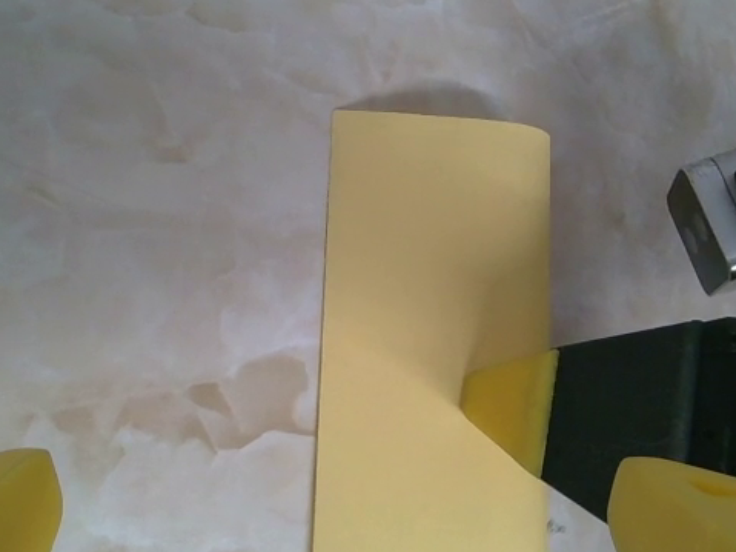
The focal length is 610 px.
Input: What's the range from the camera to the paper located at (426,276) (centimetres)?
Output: 22.3cm or so.
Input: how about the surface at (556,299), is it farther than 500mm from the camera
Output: no
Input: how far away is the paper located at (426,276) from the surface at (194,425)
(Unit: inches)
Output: ~3.8in
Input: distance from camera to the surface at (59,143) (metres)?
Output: Estimated at 0.151m.
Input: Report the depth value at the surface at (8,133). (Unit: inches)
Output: The surface at (8,133) sits about 5.7in away.
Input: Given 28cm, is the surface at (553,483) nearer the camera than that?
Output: yes
